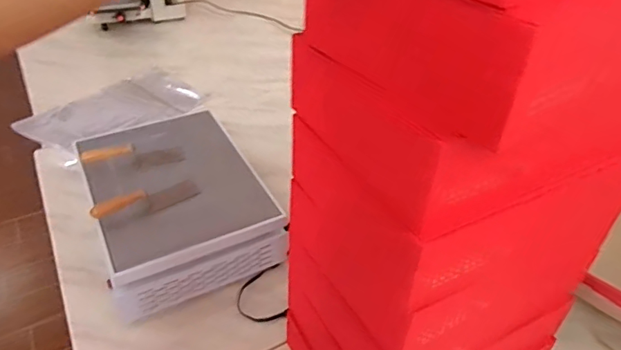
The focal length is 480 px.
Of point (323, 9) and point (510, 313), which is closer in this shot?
point (323, 9)

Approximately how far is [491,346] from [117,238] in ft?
2.107

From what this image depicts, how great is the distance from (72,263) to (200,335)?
1.048ft

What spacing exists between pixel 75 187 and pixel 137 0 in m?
0.882

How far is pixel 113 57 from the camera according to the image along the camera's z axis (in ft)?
6.132

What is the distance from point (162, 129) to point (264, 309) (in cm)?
49.2

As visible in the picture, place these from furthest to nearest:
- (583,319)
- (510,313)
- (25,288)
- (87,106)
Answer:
(25,288), (87,106), (583,319), (510,313)

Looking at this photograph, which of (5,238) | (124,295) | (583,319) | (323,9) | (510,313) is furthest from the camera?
(5,238)

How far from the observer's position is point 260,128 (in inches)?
55.30

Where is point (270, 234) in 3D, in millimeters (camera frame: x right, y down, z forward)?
(-76, 113, 911)

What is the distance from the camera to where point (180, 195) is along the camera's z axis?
94.4 centimetres

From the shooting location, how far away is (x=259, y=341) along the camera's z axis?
0.859 m

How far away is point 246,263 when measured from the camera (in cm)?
92.1

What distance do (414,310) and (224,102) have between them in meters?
1.137

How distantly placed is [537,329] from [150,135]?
85.5 centimetres

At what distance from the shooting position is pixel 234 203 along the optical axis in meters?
0.944

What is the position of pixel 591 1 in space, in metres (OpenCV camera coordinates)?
(0.205, -0.127, 0.348)

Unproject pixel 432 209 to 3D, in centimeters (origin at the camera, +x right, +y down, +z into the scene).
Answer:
(9.9, 2.8, 38.9)

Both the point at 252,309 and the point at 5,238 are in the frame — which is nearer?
the point at 252,309

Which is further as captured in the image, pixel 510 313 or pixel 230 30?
pixel 230 30

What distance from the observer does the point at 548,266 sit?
61.8cm

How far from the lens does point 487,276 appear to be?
0.501m

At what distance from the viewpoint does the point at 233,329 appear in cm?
87.4
